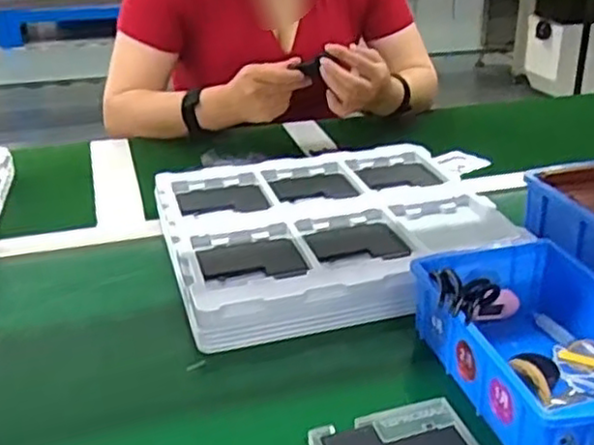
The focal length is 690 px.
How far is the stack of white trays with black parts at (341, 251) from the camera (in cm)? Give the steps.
Opposite edges: (182, 301), (531, 234)
Real span ~ 35.6 cm
Span in pixels = sqrt((531 - 182)**2 + (301 - 234)**2) = 355 px
Distance = focal length * real span / span in pixels = 690 * 35.6 / 355 = 69.2 cm
